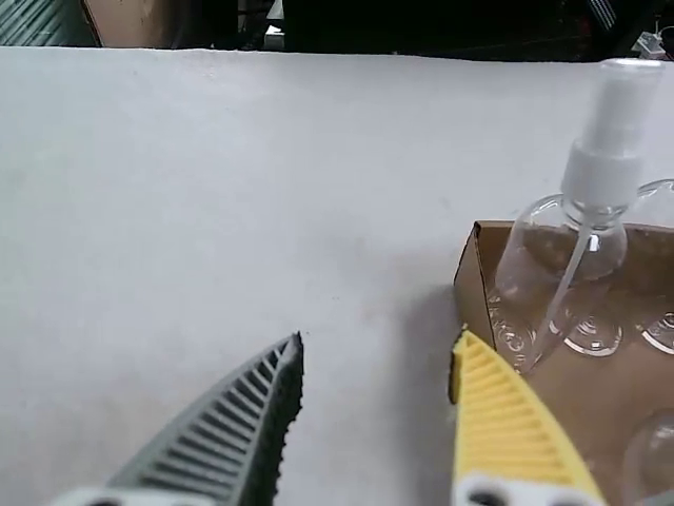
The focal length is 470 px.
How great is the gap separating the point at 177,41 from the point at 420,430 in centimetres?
128.9

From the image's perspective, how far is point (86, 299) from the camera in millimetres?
261

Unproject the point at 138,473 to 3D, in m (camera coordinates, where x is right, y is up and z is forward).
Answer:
(-0.034, -0.037, 0.081)

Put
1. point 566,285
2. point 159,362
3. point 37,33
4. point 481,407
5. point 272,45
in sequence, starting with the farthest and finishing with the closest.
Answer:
1. point 37,33
2. point 272,45
3. point 159,362
4. point 566,285
5. point 481,407

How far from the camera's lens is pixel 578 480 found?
0.079 m

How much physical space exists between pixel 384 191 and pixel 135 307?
17.0cm

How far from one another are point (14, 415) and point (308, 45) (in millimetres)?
531

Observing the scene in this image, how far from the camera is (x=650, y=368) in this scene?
24.8cm

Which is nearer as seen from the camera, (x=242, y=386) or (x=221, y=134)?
(x=242, y=386)

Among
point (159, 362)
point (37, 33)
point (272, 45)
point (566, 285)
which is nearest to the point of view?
point (566, 285)

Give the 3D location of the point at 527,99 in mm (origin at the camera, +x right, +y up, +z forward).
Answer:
(154, 127, 390)

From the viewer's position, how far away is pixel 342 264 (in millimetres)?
282

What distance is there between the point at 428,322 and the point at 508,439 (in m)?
0.170

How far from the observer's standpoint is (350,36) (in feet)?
1.947

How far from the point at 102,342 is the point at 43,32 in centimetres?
87.9

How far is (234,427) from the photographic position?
3.67 inches

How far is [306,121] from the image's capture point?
362mm

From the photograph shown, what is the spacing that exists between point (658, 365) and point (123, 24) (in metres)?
1.121

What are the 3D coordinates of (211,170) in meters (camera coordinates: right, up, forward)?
(-0.087, 0.058, 0.326)

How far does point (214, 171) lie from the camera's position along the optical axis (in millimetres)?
326

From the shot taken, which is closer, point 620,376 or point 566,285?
point 566,285

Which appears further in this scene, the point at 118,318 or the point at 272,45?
the point at 272,45

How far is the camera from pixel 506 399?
102mm
